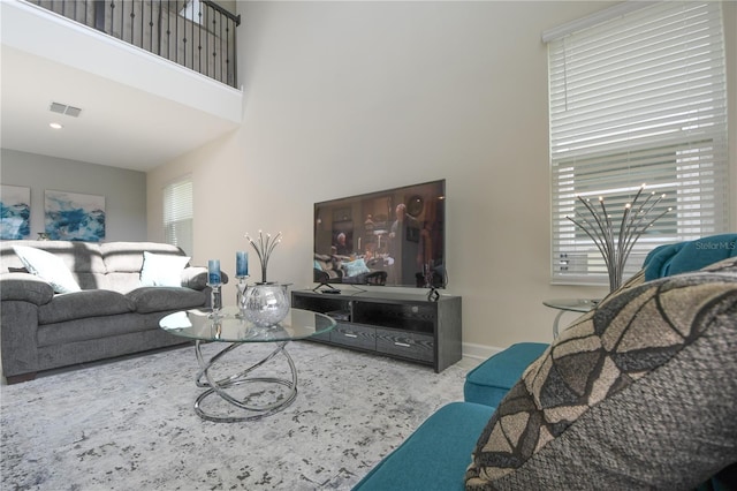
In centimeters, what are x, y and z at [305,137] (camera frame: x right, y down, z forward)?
(-70, -120, 385)

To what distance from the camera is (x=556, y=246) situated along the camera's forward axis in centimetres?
232

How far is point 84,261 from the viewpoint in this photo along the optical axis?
10.5 feet

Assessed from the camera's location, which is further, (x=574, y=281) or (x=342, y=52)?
(x=342, y=52)

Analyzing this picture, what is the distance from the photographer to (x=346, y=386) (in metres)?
2.09

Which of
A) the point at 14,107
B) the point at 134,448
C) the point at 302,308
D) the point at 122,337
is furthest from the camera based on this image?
the point at 14,107

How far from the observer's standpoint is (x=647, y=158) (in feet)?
6.76

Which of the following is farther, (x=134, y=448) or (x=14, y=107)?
(x=14, y=107)

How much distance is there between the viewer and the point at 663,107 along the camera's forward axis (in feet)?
6.61

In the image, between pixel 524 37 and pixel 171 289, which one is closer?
pixel 524 37

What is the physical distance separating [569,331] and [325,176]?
338 cm

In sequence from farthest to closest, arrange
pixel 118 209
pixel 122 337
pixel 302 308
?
1. pixel 118 209
2. pixel 302 308
3. pixel 122 337

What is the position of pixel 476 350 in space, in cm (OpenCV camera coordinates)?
(82, 80, 262)

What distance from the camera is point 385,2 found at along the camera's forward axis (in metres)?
3.19

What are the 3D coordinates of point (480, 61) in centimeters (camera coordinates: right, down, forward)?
(86, -141, 265)

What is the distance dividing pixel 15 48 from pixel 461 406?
422 cm

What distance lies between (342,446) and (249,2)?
5.54 meters

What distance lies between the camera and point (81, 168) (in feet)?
18.9

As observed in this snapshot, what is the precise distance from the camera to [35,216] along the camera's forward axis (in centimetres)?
525

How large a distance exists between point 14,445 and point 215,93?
3.99 meters

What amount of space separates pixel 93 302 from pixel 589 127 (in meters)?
3.64

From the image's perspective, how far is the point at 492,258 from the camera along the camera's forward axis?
8.42 feet

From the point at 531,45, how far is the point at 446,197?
120cm
